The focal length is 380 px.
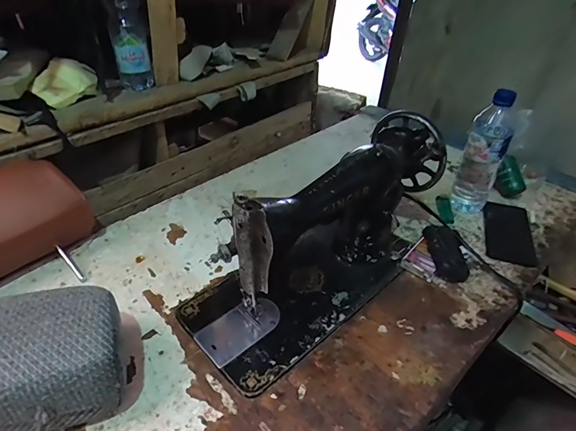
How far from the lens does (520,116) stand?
31.21 inches

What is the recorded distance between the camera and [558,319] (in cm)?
68.1

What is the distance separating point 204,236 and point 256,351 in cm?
24.3

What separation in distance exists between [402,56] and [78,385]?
1033mm

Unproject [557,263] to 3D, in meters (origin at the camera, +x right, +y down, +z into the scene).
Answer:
(0.533, 0.096, 0.757)

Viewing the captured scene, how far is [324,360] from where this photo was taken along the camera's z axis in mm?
490

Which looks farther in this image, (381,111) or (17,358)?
(381,111)

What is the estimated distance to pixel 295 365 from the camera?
48.4cm

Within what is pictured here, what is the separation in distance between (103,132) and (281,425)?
0.58m

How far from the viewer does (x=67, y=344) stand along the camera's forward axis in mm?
382

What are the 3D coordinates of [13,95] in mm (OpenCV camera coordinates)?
(-471, -206, 660)

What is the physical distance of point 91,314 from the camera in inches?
16.00

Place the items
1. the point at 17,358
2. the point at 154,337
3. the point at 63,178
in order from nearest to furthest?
1. the point at 17,358
2. the point at 154,337
3. the point at 63,178

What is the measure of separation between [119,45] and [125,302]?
19.02 inches

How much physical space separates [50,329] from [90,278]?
0.694ft

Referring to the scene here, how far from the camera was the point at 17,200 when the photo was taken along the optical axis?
1.864 ft

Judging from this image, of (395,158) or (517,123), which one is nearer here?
(395,158)

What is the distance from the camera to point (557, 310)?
70.0 centimetres

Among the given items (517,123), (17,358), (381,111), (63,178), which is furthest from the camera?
(381,111)

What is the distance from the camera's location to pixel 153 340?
51.0 cm

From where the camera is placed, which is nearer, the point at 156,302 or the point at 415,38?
the point at 156,302

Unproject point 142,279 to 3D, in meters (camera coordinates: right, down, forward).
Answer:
(-0.224, 0.099, 0.593)

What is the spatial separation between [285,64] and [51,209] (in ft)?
2.07
